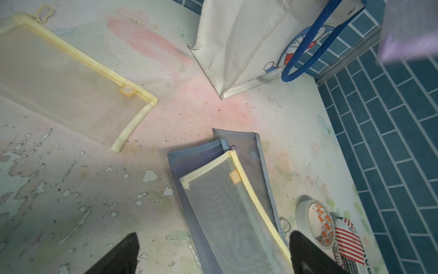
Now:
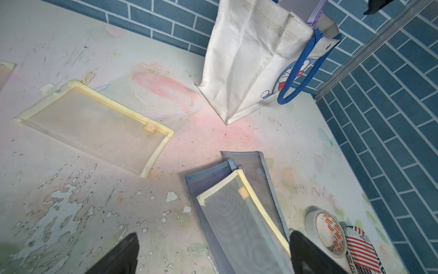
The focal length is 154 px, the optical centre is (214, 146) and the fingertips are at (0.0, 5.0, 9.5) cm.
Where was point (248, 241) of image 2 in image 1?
[236, 229]
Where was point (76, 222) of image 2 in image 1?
[19, 201]
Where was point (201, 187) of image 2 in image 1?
[187, 168]
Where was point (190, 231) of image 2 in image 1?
[171, 217]
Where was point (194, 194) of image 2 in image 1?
[177, 175]
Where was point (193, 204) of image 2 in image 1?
[176, 186]
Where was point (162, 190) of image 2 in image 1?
[139, 168]
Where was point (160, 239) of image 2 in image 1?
[133, 225]
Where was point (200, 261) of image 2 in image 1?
[180, 251]
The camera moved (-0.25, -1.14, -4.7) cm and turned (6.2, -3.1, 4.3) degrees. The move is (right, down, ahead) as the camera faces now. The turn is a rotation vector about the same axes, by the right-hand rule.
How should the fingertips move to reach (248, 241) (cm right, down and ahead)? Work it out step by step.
Match in image 1: (236, 229)
Lens distortion: small, but non-square pixels can throw off triangulation
Estimated depth ≈ 29.1 cm
Right of the camera ≈ 6.5 cm
Down from the camera ≈ 16.7 cm
Offset = (right, down, depth) - fingertips = (6.5, 16.7, 29.1) - (0.0, 5.0, 9.5) = (6.5, 11.7, 19.6) cm
Is that point where the fingertips would close? no
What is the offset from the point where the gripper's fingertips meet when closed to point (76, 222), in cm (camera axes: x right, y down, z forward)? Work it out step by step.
Match in image 1: (19, 201)
Lens distortion: small
With the camera's turn undone = (19, 201) rotated by (-6.2, 3.1, -4.3) degrees = (36, 231)
Parallax in x = 36 - 76 = -40 px
Pixels from centre = 36 - 214 = -178 px
Depth = (focal length · move right - pixels from centre · move ahead) / parallax = (154 · (-0.25) - (-178) · (-4.7)) / (-40) = (-38.5 - 836.6) / (-40) = -875.1 / (-40) = 21.9 cm
Right of the camera ≈ -19.7 cm
Down from the camera ≈ 10.1 cm
Offset = (right, down, depth) - fingertips = (-19.7, 10.1, 21.9) - (0.0, 5.0, 9.5) = (-19.7, 5.1, 12.4) cm
Is that point where the fingertips would close? no
